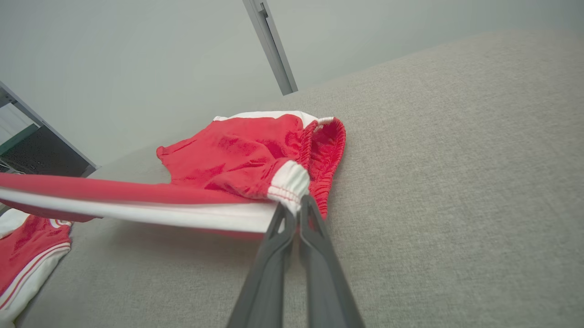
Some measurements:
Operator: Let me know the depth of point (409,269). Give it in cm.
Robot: About 14 centimeters.
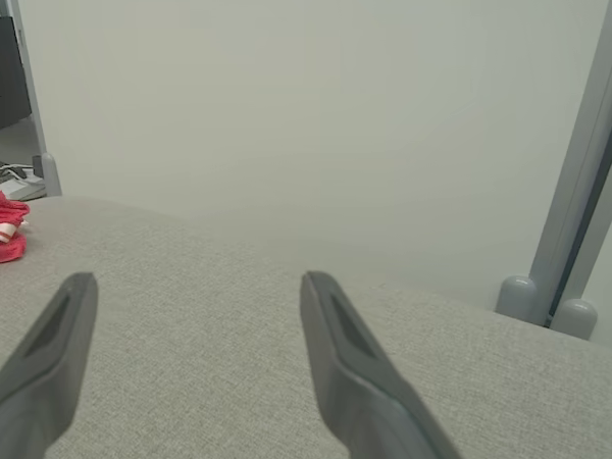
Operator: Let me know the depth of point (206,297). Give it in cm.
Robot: About 39 centimeters.
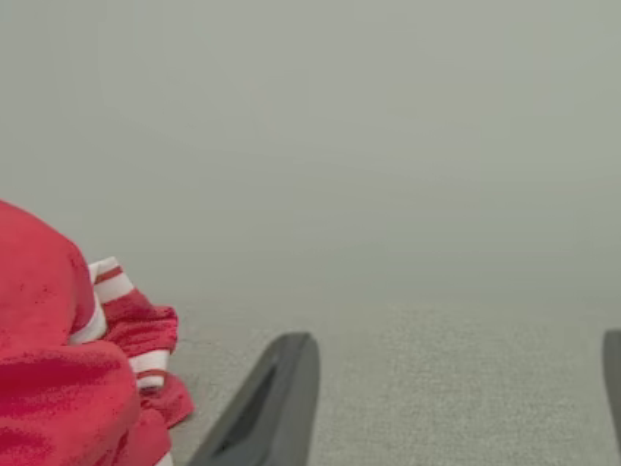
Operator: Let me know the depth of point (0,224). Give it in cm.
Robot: About 29 centimeters.
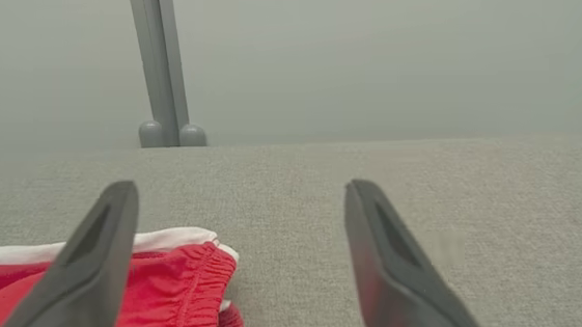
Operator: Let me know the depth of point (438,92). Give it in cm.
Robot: About 73 centimeters.
